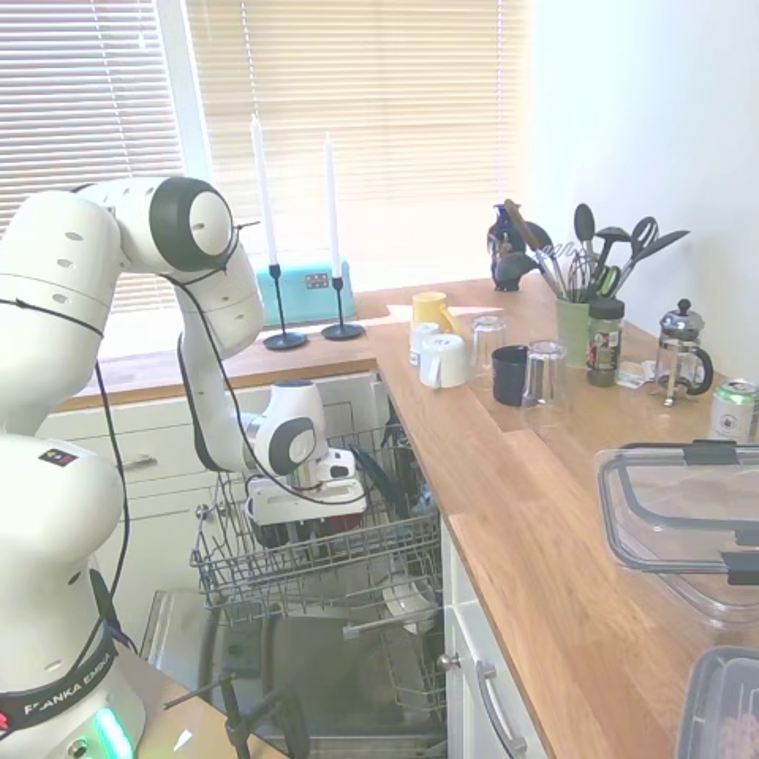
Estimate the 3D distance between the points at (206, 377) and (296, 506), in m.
0.30
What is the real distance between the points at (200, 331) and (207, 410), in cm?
16.1
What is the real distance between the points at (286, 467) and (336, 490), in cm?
16.7
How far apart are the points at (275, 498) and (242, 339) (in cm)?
35.8
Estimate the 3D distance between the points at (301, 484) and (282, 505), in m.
0.07
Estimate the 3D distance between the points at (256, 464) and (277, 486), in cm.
14.0
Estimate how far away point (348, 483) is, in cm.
108.1
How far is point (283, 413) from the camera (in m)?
0.97
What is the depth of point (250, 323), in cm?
83.4
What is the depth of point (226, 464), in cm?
96.0
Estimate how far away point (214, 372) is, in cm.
93.7
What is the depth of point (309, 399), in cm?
102.1
